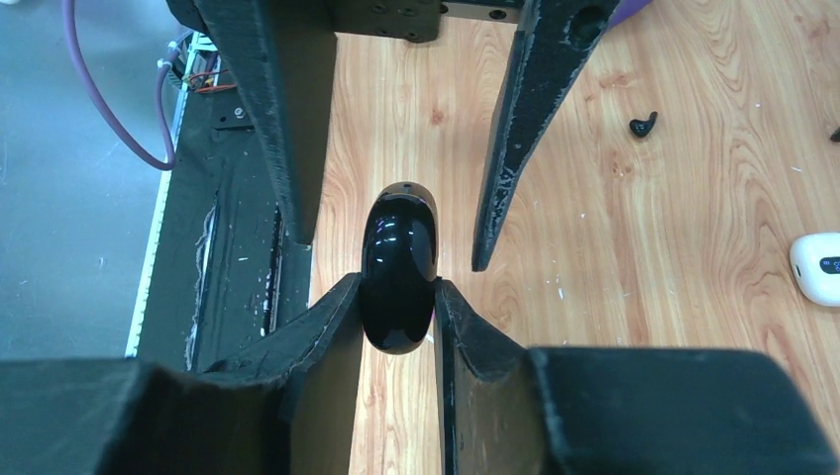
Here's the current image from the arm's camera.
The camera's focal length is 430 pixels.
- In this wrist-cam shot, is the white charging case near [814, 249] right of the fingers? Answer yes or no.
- Yes
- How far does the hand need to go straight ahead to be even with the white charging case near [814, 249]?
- Approximately 10.6 centimeters
